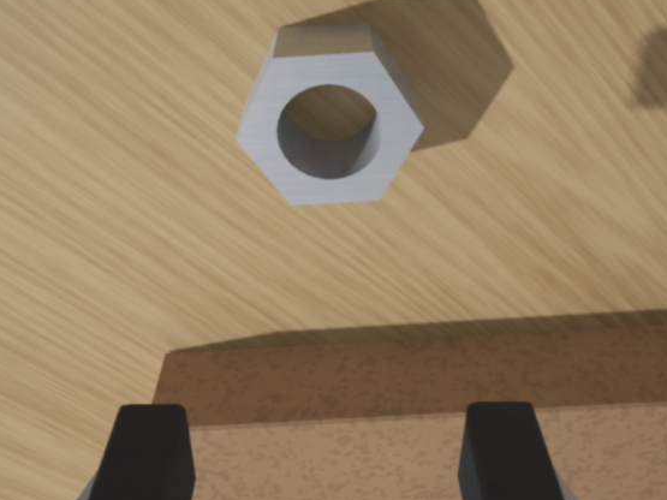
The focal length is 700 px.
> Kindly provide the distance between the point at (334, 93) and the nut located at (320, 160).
~1.5 centimetres.
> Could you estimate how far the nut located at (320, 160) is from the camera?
~14.9 centimetres.
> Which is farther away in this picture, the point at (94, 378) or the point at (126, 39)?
The point at (94, 378).
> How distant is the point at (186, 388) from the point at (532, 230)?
~9.7 centimetres.
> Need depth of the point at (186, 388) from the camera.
~18.3 centimetres.
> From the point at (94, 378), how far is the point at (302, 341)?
~6.1 centimetres.
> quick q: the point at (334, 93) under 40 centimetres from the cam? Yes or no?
Yes.
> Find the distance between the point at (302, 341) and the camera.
~19.3 centimetres.
